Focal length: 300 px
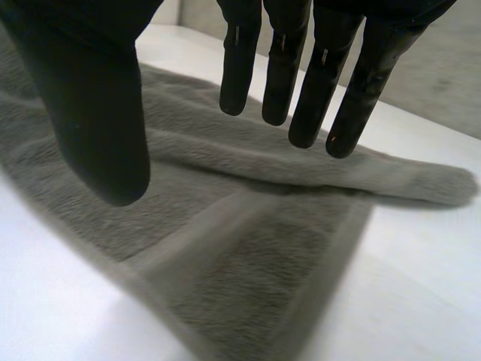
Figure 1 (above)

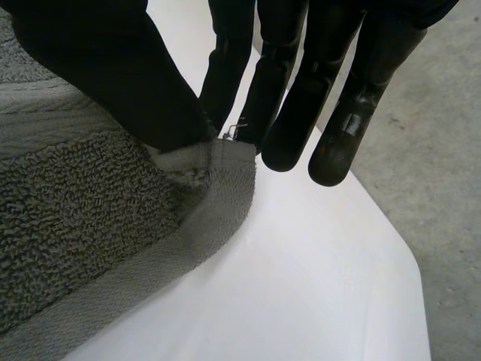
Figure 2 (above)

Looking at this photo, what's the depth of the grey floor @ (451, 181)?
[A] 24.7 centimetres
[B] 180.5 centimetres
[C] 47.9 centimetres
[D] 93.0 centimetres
C
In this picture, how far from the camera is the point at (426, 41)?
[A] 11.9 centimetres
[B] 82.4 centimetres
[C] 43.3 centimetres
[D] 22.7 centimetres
C
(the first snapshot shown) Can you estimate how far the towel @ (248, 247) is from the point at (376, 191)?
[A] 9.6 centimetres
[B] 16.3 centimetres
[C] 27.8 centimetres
B
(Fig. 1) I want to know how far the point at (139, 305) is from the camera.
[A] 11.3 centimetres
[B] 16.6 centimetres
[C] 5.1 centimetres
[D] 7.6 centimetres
B
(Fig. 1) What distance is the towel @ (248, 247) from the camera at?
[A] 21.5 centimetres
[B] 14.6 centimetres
A
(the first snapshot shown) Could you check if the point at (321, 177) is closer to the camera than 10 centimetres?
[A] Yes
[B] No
B
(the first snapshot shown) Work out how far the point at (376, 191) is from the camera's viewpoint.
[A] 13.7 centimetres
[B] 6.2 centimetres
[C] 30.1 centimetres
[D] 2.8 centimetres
C
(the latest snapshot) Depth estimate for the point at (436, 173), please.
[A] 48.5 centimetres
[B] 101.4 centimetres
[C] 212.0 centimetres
A
